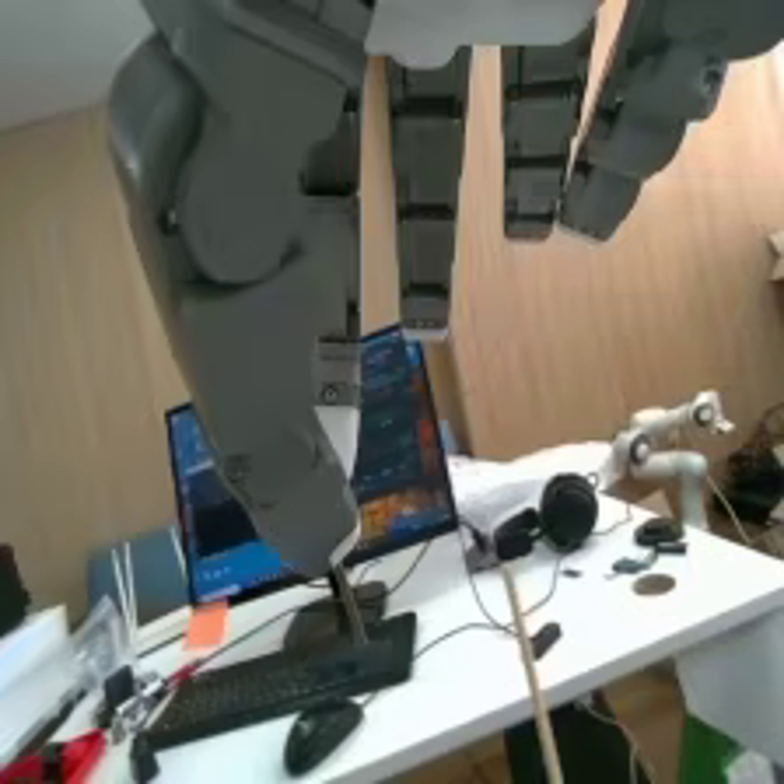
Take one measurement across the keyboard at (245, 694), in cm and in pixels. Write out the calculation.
Actual size: about 42.9 cm
Edge pixels: (156, 721), (411, 646)
Size in pixels = sqrt((411 - 156)^2 + (721 - 646)^2) = 266 px
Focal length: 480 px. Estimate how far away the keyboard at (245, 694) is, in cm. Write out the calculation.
Depth = focal length * actual size / size in pixels = 480 * 42.9 / 266 = 77.4 cm
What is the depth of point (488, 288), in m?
2.483
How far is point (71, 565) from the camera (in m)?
2.542
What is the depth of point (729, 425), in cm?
243.7
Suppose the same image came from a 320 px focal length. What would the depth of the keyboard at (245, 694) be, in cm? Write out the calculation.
Depth = focal length * actual size / size in pixels = 320 * 42.9 / 266 = 51.6 cm
